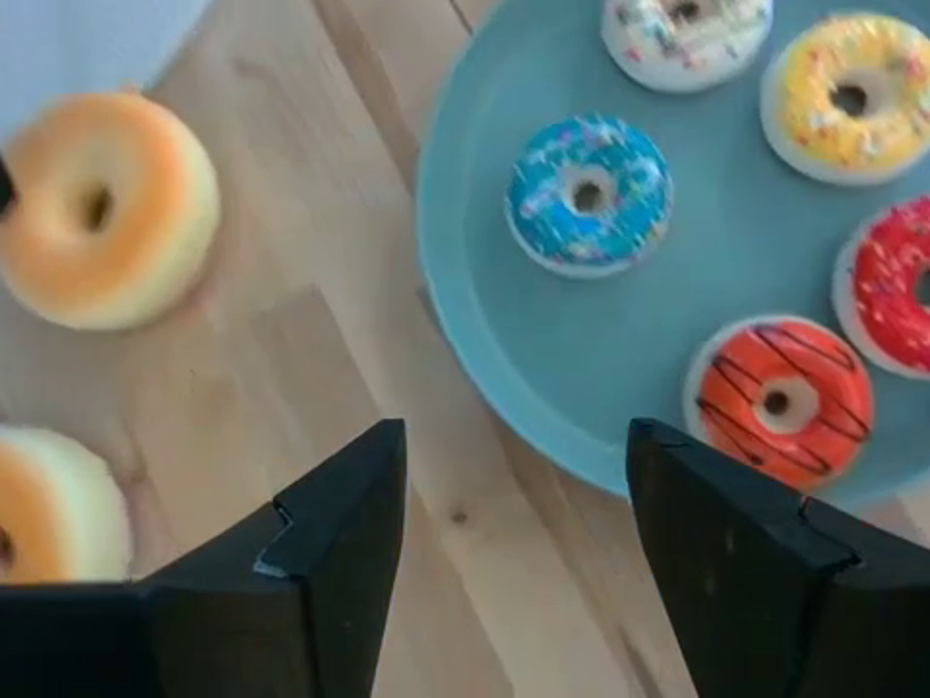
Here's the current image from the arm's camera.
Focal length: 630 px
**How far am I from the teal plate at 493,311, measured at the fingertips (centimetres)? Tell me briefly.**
9.9 centimetres, roughly.

